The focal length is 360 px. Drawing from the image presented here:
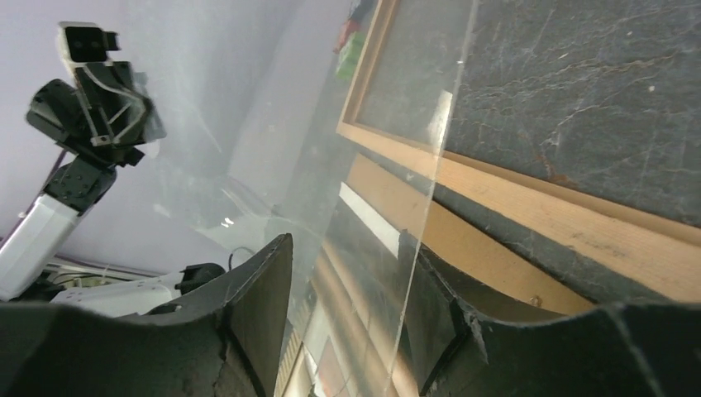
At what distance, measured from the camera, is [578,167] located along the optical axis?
147 mm

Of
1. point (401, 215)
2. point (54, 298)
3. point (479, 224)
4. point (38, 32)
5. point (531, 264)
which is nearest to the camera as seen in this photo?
point (531, 264)

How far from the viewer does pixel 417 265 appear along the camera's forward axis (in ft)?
0.351

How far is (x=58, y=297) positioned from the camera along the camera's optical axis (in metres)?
0.563

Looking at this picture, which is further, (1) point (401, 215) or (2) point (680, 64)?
(1) point (401, 215)

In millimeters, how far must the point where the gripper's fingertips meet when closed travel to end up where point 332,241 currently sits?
251

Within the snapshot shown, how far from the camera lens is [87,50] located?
43.2cm

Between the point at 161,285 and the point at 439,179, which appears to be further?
the point at 161,285

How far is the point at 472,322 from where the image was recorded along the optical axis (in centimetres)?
6.1

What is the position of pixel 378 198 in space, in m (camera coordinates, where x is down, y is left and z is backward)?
(-0.001, -0.026, -0.311)

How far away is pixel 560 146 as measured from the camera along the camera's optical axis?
0.157m

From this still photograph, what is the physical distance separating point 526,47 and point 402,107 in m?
0.142

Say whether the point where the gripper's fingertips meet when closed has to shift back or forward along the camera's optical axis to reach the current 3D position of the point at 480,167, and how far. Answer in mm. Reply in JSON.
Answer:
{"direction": "forward", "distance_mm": 35}

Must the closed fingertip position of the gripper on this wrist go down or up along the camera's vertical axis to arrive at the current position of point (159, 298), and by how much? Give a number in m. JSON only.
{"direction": "down", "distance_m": 0.144}

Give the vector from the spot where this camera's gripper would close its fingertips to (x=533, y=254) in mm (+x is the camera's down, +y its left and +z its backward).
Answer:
(7, -83, -6)

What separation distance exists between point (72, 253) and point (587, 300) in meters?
1.067

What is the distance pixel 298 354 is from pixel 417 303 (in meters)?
0.351

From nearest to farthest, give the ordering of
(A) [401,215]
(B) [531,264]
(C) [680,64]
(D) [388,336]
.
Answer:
(C) [680,64] < (B) [531,264] < (D) [388,336] < (A) [401,215]

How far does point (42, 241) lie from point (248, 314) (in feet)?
1.939

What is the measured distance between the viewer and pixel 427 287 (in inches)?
3.64

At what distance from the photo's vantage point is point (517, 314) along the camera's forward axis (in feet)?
0.213

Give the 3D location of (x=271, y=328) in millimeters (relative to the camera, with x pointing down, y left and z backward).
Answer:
(37, 22, -103)

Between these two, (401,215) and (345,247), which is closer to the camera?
(401,215)

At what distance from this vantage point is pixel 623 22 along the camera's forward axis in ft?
0.473

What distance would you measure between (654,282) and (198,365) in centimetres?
11.5

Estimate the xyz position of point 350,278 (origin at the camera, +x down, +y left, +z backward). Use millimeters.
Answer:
(72, -1, -328)

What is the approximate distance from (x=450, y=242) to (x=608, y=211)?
96 millimetres
